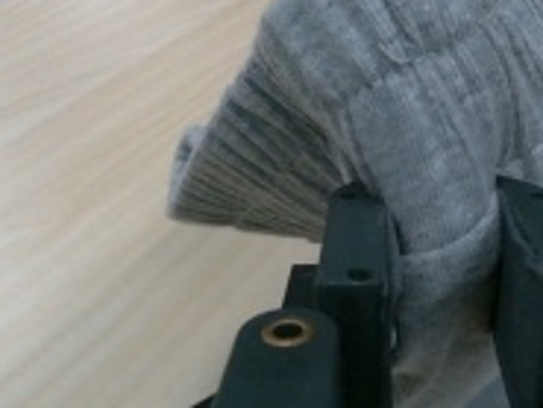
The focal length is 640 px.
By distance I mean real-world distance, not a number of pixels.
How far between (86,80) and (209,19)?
82 millimetres

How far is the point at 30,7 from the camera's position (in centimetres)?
42.3

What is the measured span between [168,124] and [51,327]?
0.388 ft

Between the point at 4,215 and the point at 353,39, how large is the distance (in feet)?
0.80

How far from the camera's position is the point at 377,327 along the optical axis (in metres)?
0.07

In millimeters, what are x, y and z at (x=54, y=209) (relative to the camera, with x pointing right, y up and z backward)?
(-94, -2, -305)

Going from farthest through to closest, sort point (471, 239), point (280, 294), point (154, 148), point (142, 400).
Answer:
point (154, 148), point (280, 294), point (142, 400), point (471, 239)

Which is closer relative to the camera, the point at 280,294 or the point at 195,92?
the point at 280,294

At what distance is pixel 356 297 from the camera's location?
7.4cm

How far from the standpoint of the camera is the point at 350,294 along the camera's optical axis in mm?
73

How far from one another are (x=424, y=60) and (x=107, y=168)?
0.793 feet

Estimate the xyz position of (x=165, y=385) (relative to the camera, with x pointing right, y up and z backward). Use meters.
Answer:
(-0.036, -0.065, -0.241)

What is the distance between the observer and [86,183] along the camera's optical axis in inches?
12.35

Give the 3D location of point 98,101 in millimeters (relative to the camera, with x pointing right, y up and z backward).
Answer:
(-88, 54, -354)

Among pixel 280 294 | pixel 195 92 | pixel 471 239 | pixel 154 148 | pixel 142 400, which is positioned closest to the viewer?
pixel 471 239

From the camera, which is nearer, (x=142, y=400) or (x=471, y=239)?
(x=471, y=239)

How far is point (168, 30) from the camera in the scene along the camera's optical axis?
15.46 inches

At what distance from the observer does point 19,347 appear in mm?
259

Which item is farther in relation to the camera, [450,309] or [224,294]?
[224,294]

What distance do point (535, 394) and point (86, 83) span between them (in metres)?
0.33

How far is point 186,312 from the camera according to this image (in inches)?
10.25

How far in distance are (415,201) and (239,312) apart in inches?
6.75

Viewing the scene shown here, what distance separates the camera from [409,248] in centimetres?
9.6
